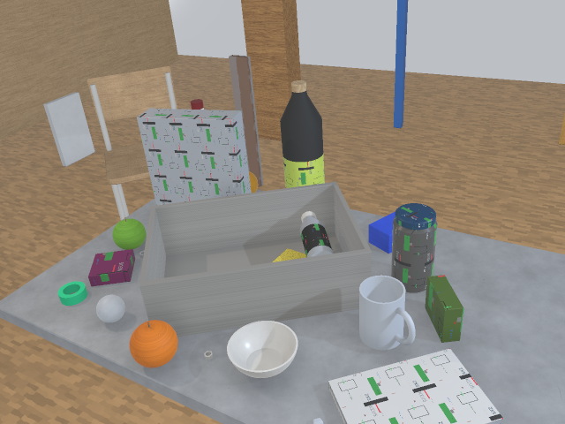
Question: Identify the one closer to the camera: the book at (414, 394) or pixel (227, 267).
Answer: the book at (414, 394)

Question: Compute the depth of the bottle at (302, 140) in camera coordinates. Give it in inches. Spell it out.
Answer: forty-three inches

Question: does the ball at (110, 308) sit further than 50 inches away from the lens
Answer: no

Question: What is the range offset of pixel (412, 311) behind pixel (396, 373) in inches? Spell it out.
Answer: five inches

Question: distance from camera to pixel (443, 366) in inches? Spell it out.
Answer: thirty-one inches

Question: What is the depth separation between pixel (211, 213) and pixel (253, 182), the farther of the two in inches? Spell it out.
Answer: eight inches

Question: If you measured straight from the ball at (110, 308) to the book at (414, 394) with a ruler, what would you get in inches? Spell it out.
Answer: twenty-one inches

